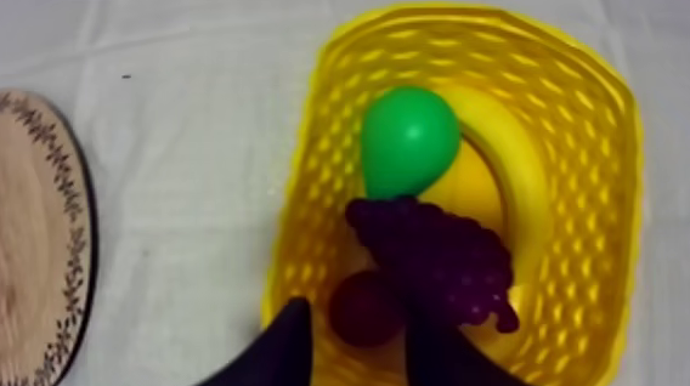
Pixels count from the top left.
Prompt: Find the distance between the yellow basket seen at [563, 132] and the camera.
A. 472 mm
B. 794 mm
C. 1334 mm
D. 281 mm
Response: D

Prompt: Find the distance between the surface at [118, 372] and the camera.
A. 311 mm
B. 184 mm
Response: A

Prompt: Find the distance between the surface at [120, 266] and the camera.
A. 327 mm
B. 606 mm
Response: A

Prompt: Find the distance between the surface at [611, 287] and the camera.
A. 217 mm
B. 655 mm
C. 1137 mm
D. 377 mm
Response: A

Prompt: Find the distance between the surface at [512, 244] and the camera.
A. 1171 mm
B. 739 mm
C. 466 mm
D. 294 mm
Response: D

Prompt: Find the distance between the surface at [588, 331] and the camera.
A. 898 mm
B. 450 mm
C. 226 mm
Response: C

